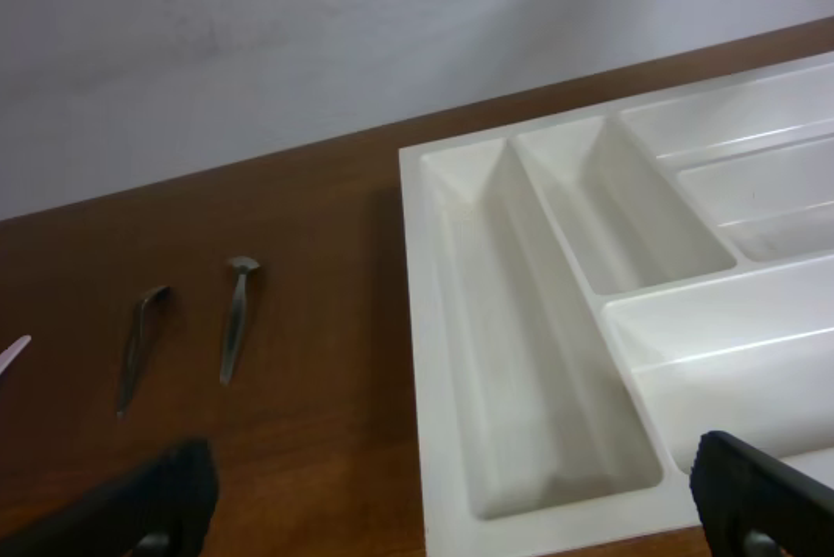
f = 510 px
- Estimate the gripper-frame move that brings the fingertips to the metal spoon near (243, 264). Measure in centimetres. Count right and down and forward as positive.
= (-18.2, 10.2, 31.7)
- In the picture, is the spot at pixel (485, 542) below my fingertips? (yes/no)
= Yes.
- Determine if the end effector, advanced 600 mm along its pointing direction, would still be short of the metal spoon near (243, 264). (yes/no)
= No.
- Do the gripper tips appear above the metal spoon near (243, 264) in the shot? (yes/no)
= No.
